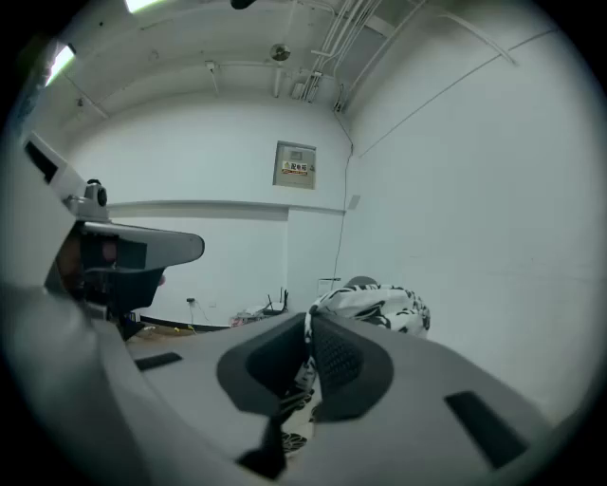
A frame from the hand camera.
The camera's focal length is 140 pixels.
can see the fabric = Y
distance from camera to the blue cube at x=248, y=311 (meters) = not in this picture
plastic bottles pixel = not in view
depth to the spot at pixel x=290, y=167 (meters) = 1.51
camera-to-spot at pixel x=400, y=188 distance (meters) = 0.98
